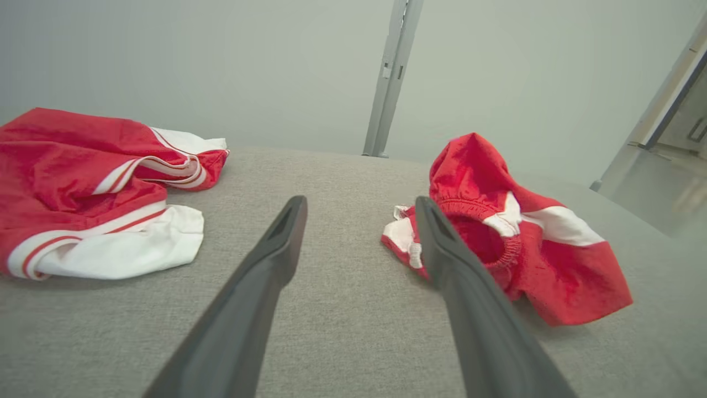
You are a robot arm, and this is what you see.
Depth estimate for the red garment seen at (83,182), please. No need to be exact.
Around 9in.
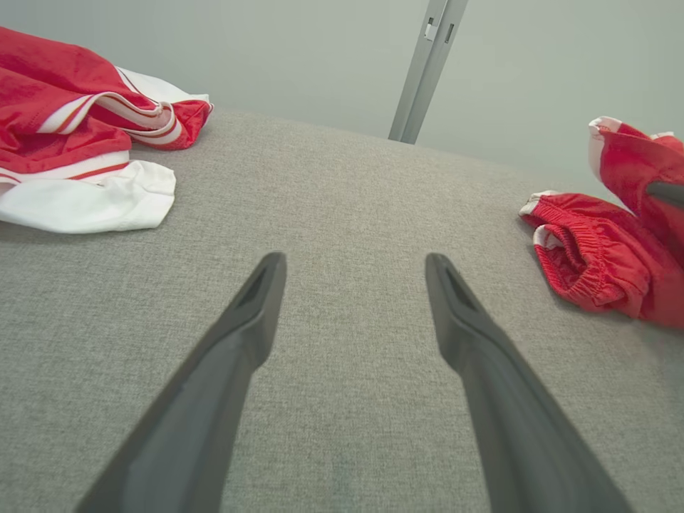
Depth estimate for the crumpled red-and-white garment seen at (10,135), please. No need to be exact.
Around 9in.
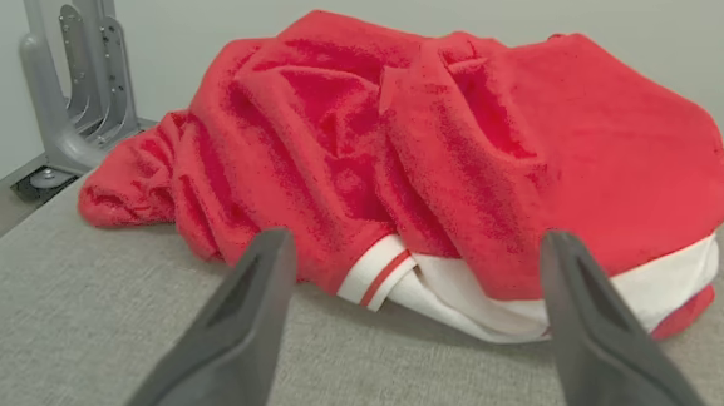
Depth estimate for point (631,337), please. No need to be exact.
Around 3in.
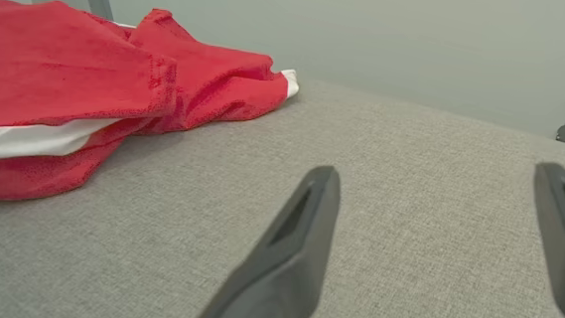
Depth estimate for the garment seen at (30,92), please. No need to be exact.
Around 15in.
